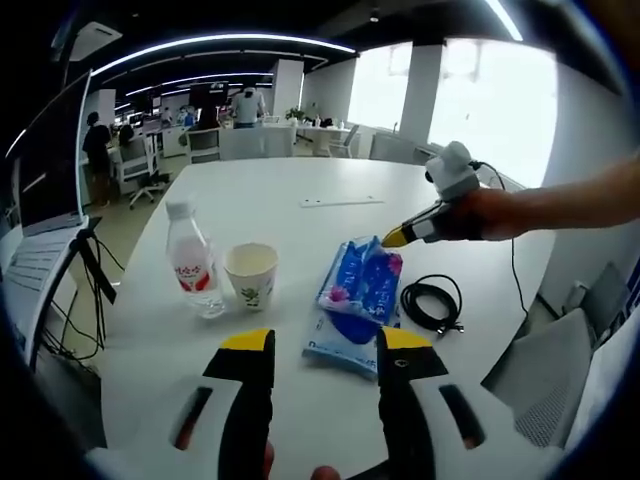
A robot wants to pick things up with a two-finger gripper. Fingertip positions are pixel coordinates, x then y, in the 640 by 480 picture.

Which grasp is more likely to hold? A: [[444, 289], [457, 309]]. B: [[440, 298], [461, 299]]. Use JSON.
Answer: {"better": "B", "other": "finger_hits_object"}

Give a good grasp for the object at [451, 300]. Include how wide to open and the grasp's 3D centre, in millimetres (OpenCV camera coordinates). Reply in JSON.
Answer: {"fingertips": [[443, 310], [462, 303]], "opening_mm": 56, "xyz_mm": [231, 122, 319]}

